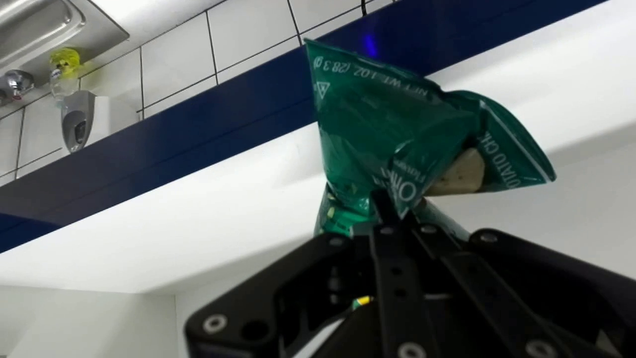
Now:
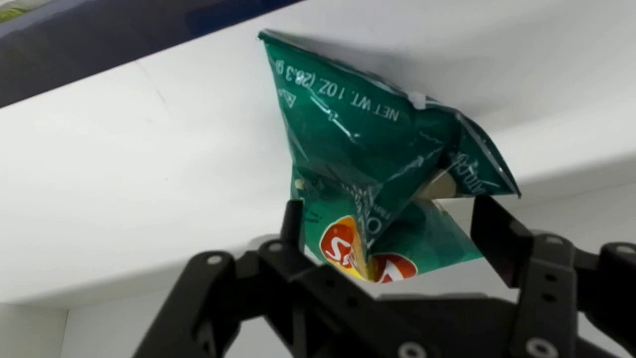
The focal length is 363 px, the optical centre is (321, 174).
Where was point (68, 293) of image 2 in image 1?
[180, 281]
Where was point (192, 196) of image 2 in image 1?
[292, 201]
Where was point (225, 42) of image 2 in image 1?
hidden
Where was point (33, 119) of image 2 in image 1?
[217, 170]
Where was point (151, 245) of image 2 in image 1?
[252, 238]
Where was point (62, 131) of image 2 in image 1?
[230, 174]
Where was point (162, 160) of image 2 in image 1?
[281, 182]
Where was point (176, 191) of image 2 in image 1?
[283, 199]
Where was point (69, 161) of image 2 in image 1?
[226, 190]
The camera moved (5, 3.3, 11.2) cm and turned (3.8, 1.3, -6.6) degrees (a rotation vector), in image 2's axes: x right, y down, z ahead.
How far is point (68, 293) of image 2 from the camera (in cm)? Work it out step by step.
Match in image 1: (180, 281)
Lens distortion: small
Without the rotation = (180, 281) rotated by (-3.8, -1.3, 6.6) degrees = (154, 291)
Parallax in x = 154 - 68 = 86 px
Pixels from centre = 154 - 321 = -167 px
Depth = (focal length * move right - pixels from centre * move ahead) / parallax = (363 * 5 - (-167) * 11.2) / 86 = (1815 - (-1870.4)) / 86 = 3685.4 / 86 = 42.9 cm
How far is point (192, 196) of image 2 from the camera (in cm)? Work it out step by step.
Match in image 1: (292, 201)
Lens distortion: small
Without the rotation = (292, 201) rotated by (-3.8, -1.3, 6.6) degrees = (279, 221)
Parallax in x = 279 - 192 = 87 px
Pixels from centre = 279 - 321 = -42 px
Depth = (focal length * move right - pixels from centre * move ahead) / parallax = (363 * 5 - (-42) * 11.2) / 87 = (1815 - (-470.4)) / 87 = 2285.4 / 87 = 26.3 cm
